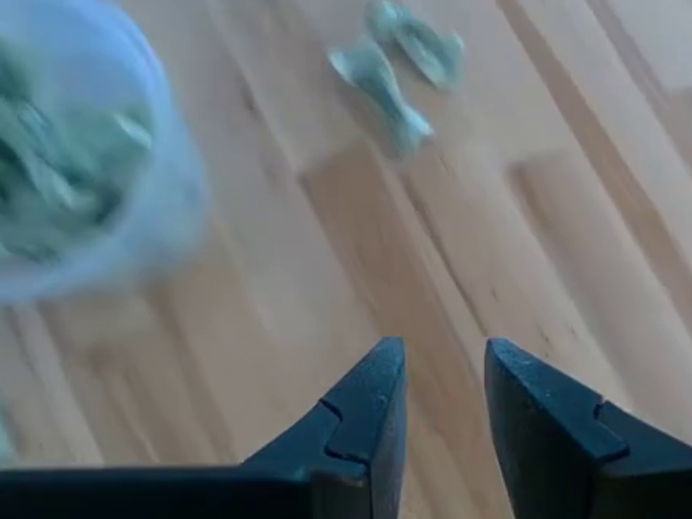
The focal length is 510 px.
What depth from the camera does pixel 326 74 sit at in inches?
10.25

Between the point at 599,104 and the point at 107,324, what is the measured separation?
26.3 centimetres

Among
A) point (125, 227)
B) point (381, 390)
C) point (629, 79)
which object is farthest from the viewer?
point (629, 79)

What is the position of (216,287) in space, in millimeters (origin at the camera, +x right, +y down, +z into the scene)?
(-59, 13, 246)

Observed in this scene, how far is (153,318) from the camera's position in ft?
0.805

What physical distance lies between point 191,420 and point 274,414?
0.037 meters

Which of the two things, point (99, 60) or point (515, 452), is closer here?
point (515, 452)

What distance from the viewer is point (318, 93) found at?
0.259 metres

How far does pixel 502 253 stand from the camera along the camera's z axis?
0.791 ft

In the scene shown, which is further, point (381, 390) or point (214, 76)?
point (214, 76)

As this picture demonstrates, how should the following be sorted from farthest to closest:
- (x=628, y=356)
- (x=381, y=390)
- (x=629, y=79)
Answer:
(x=629, y=79) → (x=628, y=356) → (x=381, y=390)

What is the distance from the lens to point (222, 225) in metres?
0.251

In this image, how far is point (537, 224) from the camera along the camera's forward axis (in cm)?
24.2

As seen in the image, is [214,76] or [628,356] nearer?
[628,356]

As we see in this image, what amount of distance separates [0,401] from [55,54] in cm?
15.2

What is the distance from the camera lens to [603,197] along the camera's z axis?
242 millimetres

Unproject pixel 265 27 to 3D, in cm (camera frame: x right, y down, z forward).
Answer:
(-4.0, -11.8, 26.6)

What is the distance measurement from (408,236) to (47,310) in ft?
0.556

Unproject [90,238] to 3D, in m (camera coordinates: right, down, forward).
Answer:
(-0.087, -0.007, 0.187)

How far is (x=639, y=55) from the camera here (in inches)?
9.94

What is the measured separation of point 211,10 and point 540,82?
6.76 inches

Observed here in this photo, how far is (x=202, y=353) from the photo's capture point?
0.242 metres

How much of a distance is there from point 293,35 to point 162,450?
20.9cm
